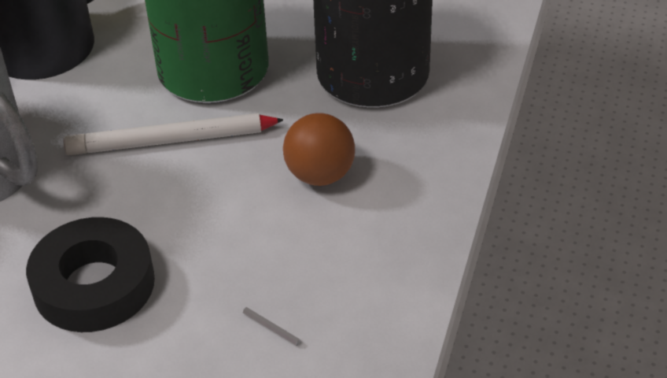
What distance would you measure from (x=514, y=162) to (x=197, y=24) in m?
0.977

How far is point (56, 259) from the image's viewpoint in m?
0.641

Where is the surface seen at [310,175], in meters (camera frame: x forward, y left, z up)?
(0.679, 0.013, 0.008)

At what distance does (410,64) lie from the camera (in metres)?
0.729

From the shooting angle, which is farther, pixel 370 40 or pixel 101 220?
pixel 370 40

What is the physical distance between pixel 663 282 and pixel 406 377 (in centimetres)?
94.2

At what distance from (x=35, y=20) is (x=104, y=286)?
0.689 ft

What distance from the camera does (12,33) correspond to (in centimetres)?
75.1

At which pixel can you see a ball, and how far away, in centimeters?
(318, 149), 67.2 centimeters

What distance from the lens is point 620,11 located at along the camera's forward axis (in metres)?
1.857

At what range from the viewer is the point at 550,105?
5.592 ft

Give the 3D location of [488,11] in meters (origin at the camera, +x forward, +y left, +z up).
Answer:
(0.818, -0.108, 0.124)

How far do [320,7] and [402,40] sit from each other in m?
0.054

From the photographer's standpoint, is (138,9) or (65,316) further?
(138,9)

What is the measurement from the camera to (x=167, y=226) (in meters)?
0.682

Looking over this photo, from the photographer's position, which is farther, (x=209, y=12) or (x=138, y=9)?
(x=138, y=9)

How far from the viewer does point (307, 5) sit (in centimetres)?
82.8

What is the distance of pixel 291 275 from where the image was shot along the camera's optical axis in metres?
0.653
